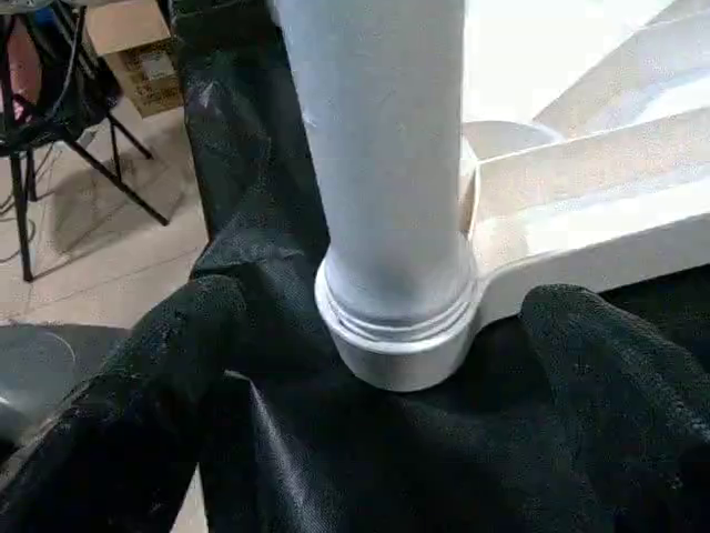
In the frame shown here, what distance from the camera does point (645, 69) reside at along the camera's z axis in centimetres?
22.4

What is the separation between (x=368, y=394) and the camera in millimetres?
150

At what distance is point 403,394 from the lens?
5.85 inches

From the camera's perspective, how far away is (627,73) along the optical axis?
0.224 meters

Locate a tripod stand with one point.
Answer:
[104, 170]

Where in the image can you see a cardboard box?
[134,54]

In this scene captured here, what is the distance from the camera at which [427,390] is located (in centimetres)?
14.8

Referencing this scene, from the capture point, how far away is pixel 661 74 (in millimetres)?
223

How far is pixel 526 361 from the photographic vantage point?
0.490 feet
